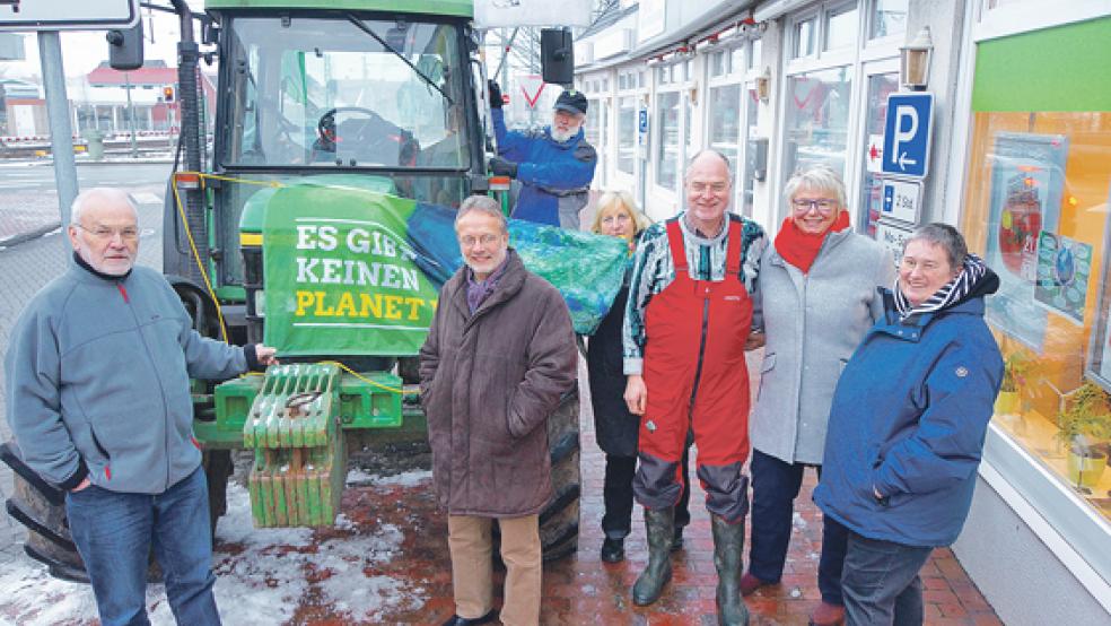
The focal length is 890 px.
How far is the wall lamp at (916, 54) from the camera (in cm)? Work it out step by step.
Opposite edges: (922, 27), (922, 90)
True size ≈ 32.2 cm
Size in the image = 90 − 27 = 63 px
Distance from the camera = focal length × true size / size in the image = 890 × 32.2 / 63 = 454.9 cm
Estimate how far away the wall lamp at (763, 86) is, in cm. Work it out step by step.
Opposite edges: (766, 68), (764, 103)
True size ≈ 34.9 cm
Size in the image = √((766 − 764)² + (103 − 68)²) = 35 px
Distance from the camera = focal length × true size / size in the image = 890 × 34.9 / 35 = 887.5 cm
